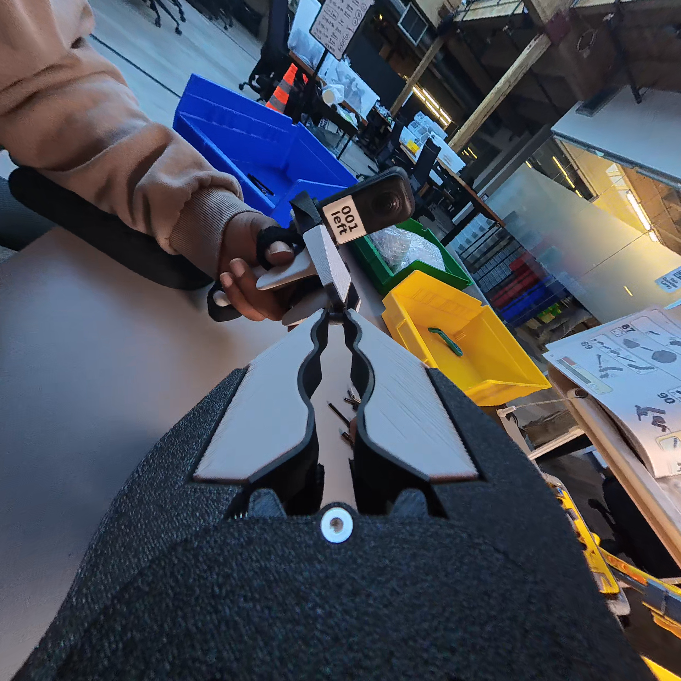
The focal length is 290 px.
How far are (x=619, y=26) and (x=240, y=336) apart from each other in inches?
251.62

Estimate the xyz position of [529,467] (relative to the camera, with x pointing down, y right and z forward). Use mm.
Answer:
(29, 43, 66)

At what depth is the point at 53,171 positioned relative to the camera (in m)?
0.236

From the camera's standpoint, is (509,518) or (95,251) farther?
(95,251)

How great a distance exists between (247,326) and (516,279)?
17.985 ft

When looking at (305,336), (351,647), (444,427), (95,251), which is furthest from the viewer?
(95,251)

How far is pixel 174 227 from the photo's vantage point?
0.827 feet

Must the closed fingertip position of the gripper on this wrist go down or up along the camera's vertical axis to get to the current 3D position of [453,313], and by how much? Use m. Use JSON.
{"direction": "up", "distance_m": 0.044}

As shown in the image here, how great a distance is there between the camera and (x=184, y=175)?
250 millimetres

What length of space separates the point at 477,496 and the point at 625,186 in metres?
5.865

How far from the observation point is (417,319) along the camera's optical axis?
0.580 meters

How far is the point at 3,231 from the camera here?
25.9cm

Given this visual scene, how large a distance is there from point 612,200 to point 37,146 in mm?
5763

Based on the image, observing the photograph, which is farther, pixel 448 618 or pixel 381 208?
pixel 381 208

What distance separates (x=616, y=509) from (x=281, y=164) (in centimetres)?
215.3

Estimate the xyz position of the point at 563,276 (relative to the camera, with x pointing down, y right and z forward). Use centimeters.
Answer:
(-89.8, 310.6, 398.7)

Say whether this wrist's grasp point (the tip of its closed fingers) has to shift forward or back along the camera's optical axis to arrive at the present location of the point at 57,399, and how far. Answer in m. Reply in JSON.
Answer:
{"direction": "forward", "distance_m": 0.027}

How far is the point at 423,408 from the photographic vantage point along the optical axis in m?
0.081

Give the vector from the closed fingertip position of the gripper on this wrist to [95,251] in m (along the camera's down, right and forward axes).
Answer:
(-0.066, -0.221, 0.105)

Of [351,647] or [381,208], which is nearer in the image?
[351,647]

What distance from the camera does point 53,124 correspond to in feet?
0.710

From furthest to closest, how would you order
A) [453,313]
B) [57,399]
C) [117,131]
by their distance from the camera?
[453,313], [117,131], [57,399]

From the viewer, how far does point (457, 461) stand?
0.219ft

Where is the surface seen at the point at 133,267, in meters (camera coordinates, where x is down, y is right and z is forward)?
(-0.068, -0.193, 0.266)

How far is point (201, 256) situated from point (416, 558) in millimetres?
272

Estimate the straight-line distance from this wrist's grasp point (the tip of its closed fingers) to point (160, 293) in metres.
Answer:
0.210

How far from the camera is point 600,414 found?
31.2cm
